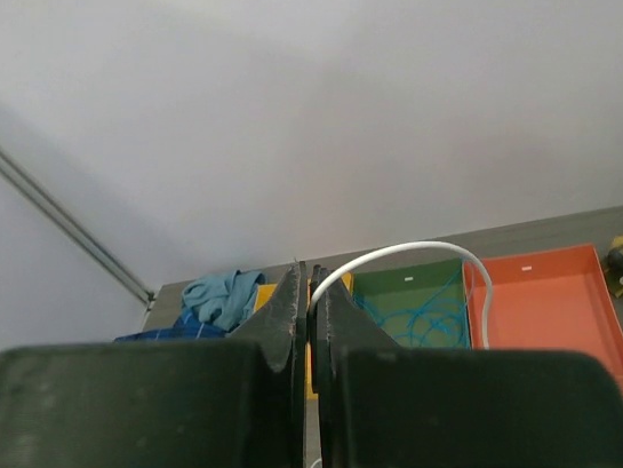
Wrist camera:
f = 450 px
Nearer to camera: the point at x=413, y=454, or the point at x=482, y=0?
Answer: point at x=413, y=454
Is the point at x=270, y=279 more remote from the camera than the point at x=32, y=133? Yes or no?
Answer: Yes.
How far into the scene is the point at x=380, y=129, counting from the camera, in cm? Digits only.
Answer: 68.0
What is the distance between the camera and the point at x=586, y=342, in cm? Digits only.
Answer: 59.6
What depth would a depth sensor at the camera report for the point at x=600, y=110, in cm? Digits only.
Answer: 60.4
